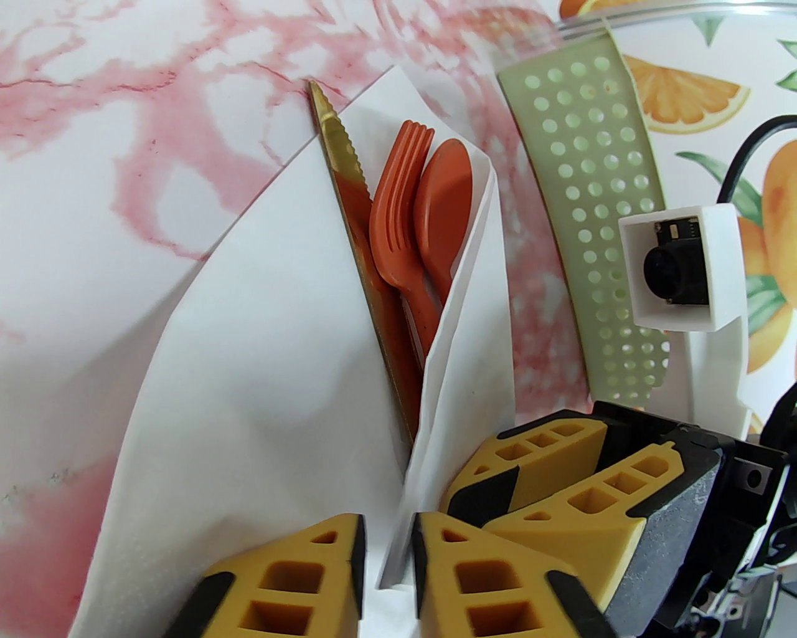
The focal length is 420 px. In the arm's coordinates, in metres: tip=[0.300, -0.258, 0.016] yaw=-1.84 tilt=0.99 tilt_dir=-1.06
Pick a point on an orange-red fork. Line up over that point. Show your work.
Orange-red fork: at (391, 211)
Where the gripper would land: (333, 505)
Gap right in the image ≈ 0.015 m
Gap up in the image ≈ 0.079 m
Image right, in the arm's axes = (cos(yaw), sin(yaw)) = (cos(-1.84), sin(-1.84)) = (-0.266, -0.964)
Image up, in the arm's axes = (-sin(yaw), cos(yaw)) = (0.964, -0.266)
Move = gap right · image right + gap up · image up = 0.015 · (-0.266, -0.964) + 0.079 · (0.964, -0.266) = (0.072, -0.035) m
Goal = tip + move = (0.300, -0.258) + (0.072, -0.035) = (0.372, -0.293) m
Distance to move = √(0.072² + (-0.035)²) = 0.080 m
Already lined up (within 0.02 m)? 0.080 ≥ 0.02, so no
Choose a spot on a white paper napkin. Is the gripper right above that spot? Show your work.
White paper napkin: at (261, 349)
Where the gripper would land: (333, 505)
Gap right in the image ≈ -0.021 m
Gap up in the image ≈ 0.038 m
Image right, in the arm's axes = (cos(yaw), sin(yaw)) = (cos(-1.84), sin(-1.84)) = (-0.266, -0.964)
Image up, in the arm's axes = (-sin(yaw), cos(yaw)) = (0.964, -0.266)
Move = gap right · image right + gap up · image up = -0.021 · (-0.266, -0.964) + 0.038 · (0.964, -0.266) = (0.042, 0.010) m
Goal = tip + move = (0.300, -0.258) + (0.042, 0.010) = (0.342, -0.248) m
Distance to move = √(0.042² + 0.010²) = 0.043 m
Lined up (within 0.02 m)? 0.043 ≥ 0.02, so no
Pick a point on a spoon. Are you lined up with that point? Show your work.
Spoon: at (444, 200)
Where the gripper would land: (333, 505)
Gap right in the image ≈ 0.029 m
Gap up in the image ≈ 0.085 m
Image right, in the arm's axes = (cos(yaw), sin(yaw)) = (cos(-1.84), sin(-1.84)) = (-0.266, -0.964)
Image up, in the arm's axes = (-sin(yaw), cos(yaw)) = (0.964, -0.266)
Move = gap right · image right + gap up · image up = 0.029 · (-0.266, -0.964) + 0.085 · (0.964, -0.266) = (0.074, -0.051) m
Goal = tip + move = (0.300, -0.258) + (0.074, -0.051) = (0.374, -0.309) m
Distance to move = √(0.074² + (-0.051)²) = 0.090 m
Lined up (within 0.02 m)? 0.090 ≥ 0.02, so no
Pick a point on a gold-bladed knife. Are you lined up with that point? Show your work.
Gold-bladed knife: at (339, 150)
Where the gripper would land: (333, 505)
Gap right in the image ≈ -0.002 m
Gap up in the image ≈ 0.094 m
Image right, in the arm's axes = (cos(yaw), sin(yaw)) = (cos(-1.84), sin(-1.84)) = (-0.266, -0.964)
Image up, in the arm's axes = (-sin(yaw), cos(yaw)) = (0.964, -0.266)
Move = gap right · image right + gap up · image up = -0.002 · (-0.266, -0.964) + 0.094 · (0.964, -0.266) = (0.091, -0.023) m
Goal = tip + move = (0.300, -0.258) + (0.091, -0.023) = (0.391, -0.281) m
Distance to move = √(0.091² + (-0.023)²) = 0.094 m
Lined up (within 0.02 m)? 0.094 ≥ 0.02, so no
